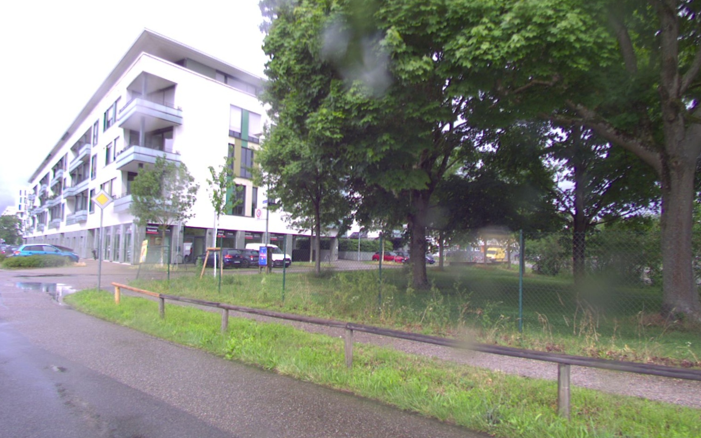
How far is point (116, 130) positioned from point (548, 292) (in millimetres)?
37485

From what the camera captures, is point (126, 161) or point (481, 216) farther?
point (126, 161)

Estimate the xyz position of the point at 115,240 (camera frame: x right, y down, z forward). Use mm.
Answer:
(-20525, 1839, 40234)

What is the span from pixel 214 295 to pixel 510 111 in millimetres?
9782

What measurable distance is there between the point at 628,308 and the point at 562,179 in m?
20.5

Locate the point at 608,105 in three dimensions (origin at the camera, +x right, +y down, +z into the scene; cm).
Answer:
(595, -254, 1091)

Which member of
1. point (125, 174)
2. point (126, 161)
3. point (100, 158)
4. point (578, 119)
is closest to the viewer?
point (578, 119)

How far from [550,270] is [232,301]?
34850 mm

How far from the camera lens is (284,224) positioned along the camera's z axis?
1886 inches

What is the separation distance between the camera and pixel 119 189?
38.6 metres

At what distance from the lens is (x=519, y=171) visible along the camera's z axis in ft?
91.2

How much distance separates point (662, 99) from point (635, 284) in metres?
21.5

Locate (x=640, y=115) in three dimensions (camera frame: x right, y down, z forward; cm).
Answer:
(610, -211, 996)

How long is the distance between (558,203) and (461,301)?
10.7 metres

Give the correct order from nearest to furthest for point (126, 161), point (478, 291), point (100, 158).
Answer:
point (478, 291) → point (126, 161) → point (100, 158)

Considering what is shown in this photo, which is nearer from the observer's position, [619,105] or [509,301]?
[619,105]

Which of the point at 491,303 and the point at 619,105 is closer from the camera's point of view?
the point at 619,105

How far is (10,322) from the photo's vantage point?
8.44 meters

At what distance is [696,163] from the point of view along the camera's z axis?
9665 millimetres

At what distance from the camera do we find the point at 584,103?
708 centimetres

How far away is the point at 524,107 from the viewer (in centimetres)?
682

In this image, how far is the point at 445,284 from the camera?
905 inches

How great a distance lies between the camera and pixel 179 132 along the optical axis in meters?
37.9
